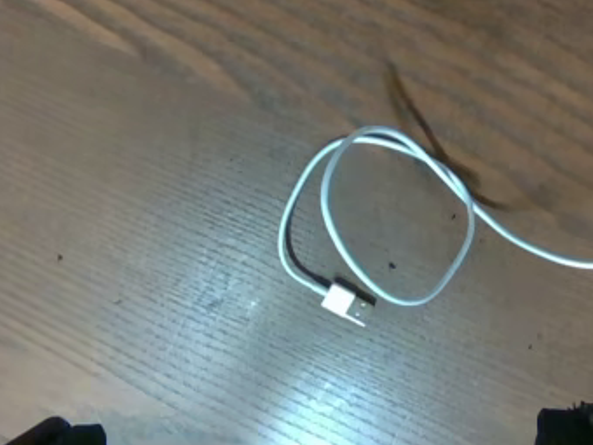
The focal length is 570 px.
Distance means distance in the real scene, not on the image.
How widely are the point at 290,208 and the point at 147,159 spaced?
3.08 inches

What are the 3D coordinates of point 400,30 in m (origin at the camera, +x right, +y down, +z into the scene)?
(0.048, -0.089, 0.263)

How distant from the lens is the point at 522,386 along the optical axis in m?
0.29

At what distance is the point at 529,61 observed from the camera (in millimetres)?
257

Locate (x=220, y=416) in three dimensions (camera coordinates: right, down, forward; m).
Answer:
(-0.043, 0.111, 0.323)

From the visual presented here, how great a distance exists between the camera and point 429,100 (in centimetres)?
26.8

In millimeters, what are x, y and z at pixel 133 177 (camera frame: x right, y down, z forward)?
(-85, -23, 300)

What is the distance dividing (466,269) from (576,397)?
0.300 ft

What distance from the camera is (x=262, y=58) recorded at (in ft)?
0.91

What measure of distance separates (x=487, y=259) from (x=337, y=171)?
8.7cm

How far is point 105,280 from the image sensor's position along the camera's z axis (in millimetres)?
316

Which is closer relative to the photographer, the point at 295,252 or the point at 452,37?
the point at 452,37

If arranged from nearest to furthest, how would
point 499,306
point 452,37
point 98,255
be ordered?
point 452,37 → point 499,306 → point 98,255

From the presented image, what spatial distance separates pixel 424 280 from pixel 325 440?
110mm

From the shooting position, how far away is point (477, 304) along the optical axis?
0.28 m

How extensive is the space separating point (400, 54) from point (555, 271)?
0.13 meters

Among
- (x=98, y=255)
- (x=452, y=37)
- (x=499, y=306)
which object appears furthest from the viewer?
(x=98, y=255)

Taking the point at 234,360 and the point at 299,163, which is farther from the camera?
the point at 234,360

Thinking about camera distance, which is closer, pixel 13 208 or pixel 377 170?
pixel 377 170

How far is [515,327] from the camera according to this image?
28.5 centimetres

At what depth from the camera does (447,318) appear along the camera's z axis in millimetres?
290

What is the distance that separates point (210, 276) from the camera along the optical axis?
0.30 meters

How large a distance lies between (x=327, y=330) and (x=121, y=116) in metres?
0.15
